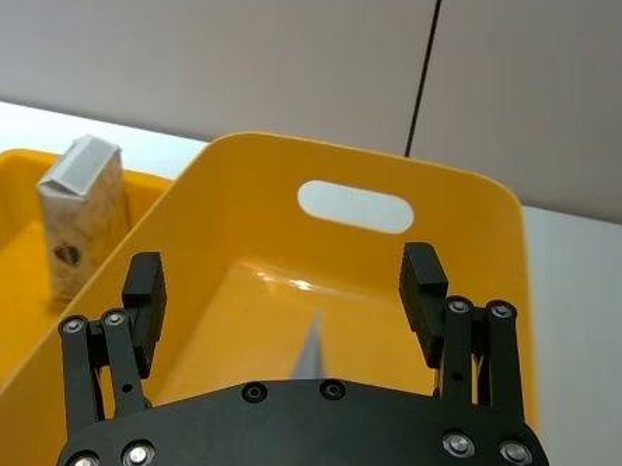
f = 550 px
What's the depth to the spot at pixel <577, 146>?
45.5cm

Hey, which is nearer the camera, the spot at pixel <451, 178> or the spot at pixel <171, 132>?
The spot at pixel <451, 178>

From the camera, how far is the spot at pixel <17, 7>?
49.7cm

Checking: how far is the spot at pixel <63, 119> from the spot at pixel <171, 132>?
12.3cm

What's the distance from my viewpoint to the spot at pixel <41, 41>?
51.6cm

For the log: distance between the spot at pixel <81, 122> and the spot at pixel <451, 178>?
40.5cm

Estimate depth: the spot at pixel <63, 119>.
56.3cm

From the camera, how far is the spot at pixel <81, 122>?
56.1cm

